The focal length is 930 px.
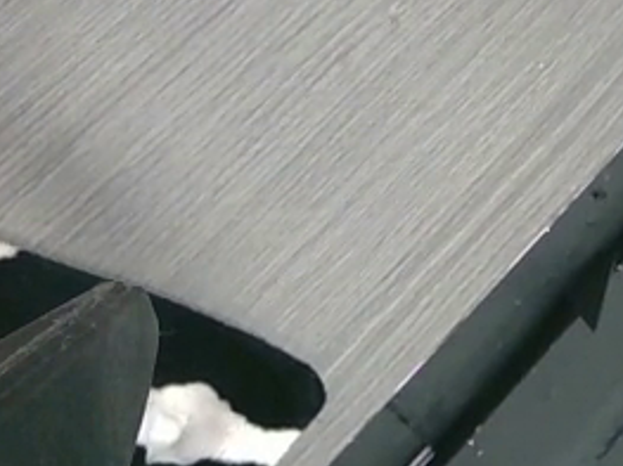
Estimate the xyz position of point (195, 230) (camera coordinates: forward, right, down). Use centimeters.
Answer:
(36.0, -4.2, -0.1)

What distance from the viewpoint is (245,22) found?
35.6 centimetres

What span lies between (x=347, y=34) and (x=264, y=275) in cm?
10.1

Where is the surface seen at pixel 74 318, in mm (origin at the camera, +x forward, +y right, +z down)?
(128, -31, 11)

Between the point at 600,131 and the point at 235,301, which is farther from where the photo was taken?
the point at 600,131

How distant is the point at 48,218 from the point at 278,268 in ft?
0.28

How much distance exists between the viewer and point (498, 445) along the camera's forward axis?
412mm

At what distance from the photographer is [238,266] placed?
1.202ft

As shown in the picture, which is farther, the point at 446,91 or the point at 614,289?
the point at 614,289

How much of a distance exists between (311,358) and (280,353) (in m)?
0.02

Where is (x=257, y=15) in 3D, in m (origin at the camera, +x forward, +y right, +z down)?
(0.357, -0.020, -0.083)

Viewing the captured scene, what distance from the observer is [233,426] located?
0.35 metres

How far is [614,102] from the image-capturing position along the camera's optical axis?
41.4 cm

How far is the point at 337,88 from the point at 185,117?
0.06 m

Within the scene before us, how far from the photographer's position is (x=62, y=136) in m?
0.34

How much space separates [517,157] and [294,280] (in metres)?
0.11

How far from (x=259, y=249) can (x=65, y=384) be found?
249 mm

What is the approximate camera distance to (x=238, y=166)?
1.188ft

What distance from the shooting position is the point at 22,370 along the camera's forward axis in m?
0.11

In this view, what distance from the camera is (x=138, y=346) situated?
148mm
